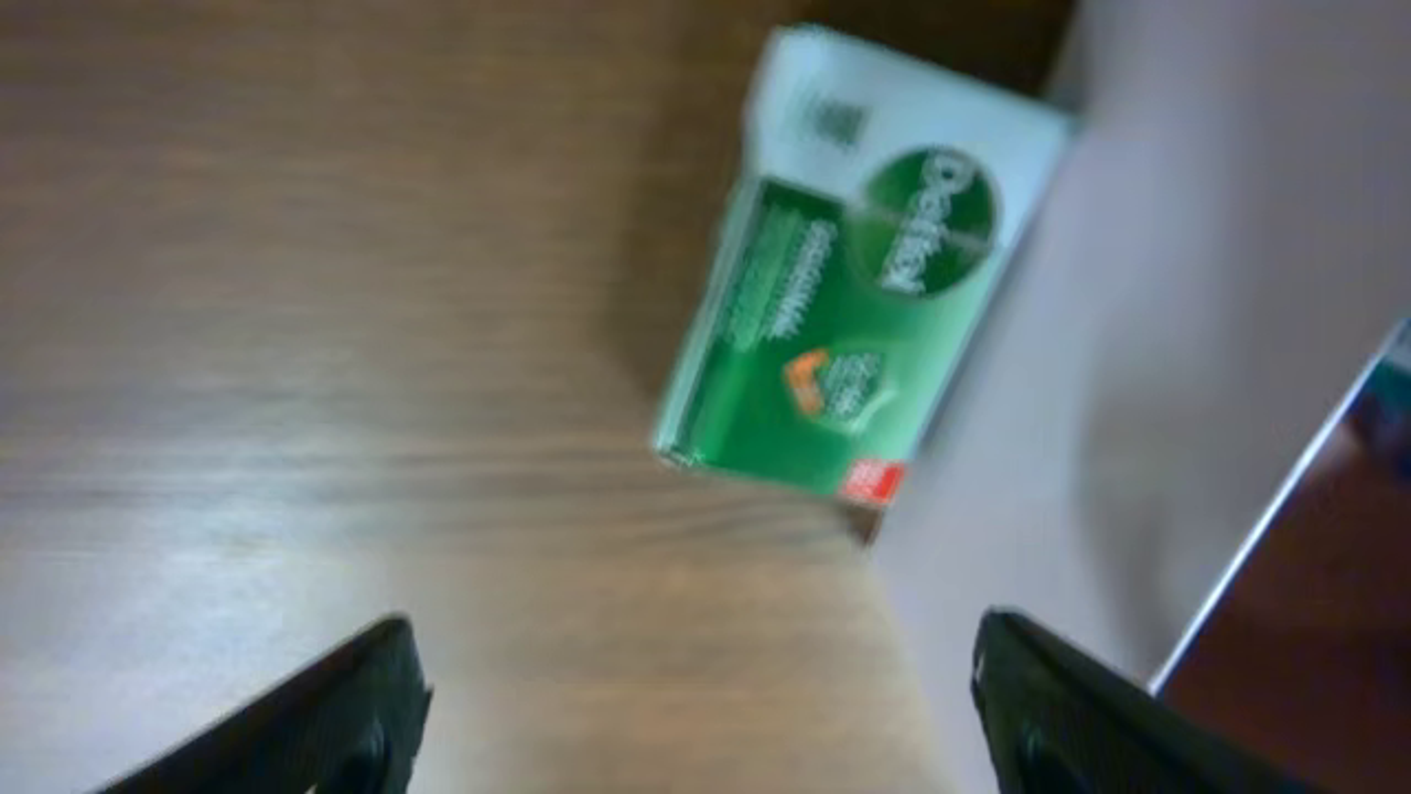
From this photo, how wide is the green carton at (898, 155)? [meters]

0.053 meters.

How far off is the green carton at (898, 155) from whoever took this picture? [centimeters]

12.6 centimeters.

